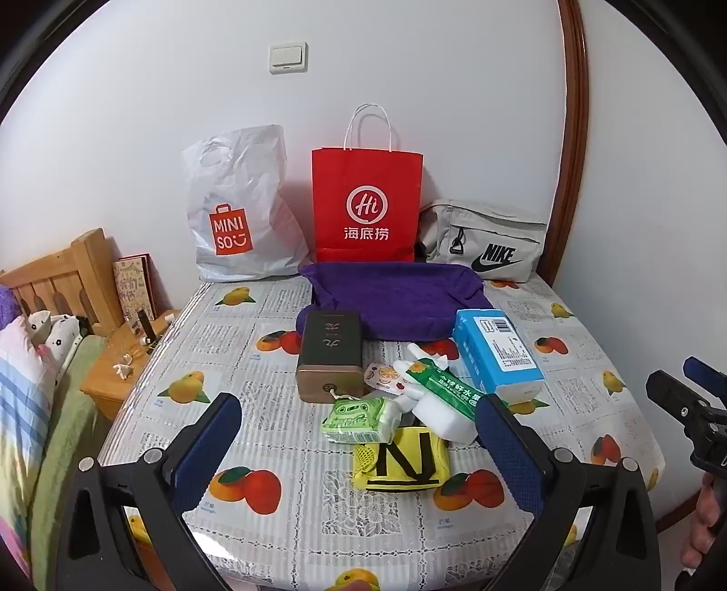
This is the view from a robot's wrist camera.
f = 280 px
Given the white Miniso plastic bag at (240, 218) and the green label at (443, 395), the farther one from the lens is the white Miniso plastic bag.
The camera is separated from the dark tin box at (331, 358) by 329 mm.
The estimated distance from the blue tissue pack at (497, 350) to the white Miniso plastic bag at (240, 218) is 488 mm.
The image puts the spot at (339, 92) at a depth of 497 mm.
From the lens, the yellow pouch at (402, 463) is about 267 mm away.
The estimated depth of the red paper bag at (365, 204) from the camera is 552 mm.
